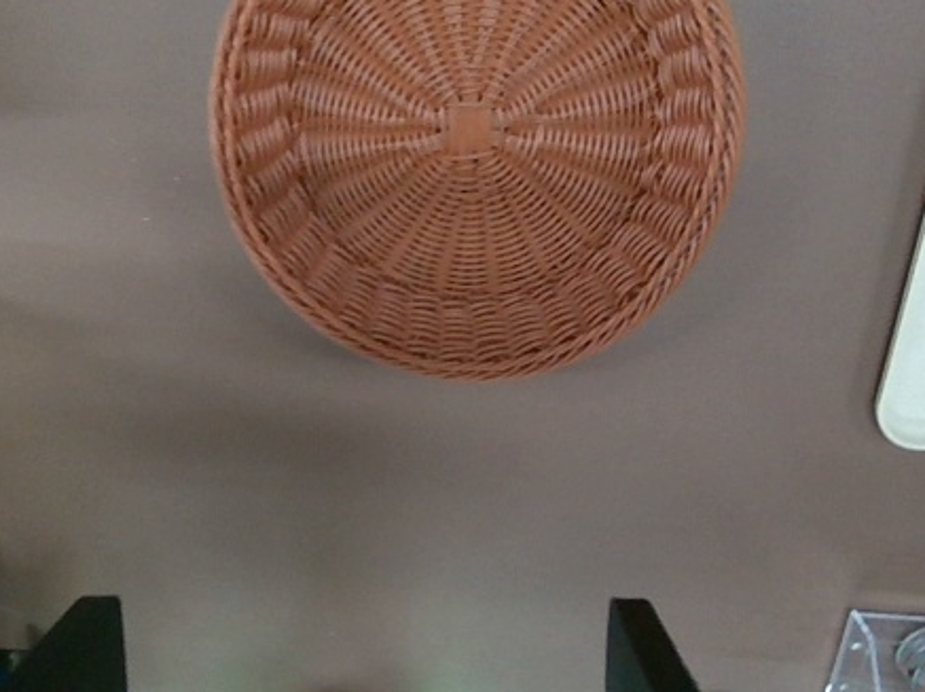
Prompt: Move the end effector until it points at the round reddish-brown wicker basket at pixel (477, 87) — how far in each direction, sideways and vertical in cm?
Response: 4.0 centimeters to the right; 15.0 centimeters up.

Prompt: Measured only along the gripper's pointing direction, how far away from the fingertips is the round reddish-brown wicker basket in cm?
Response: Roughly 35.1 centimeters.

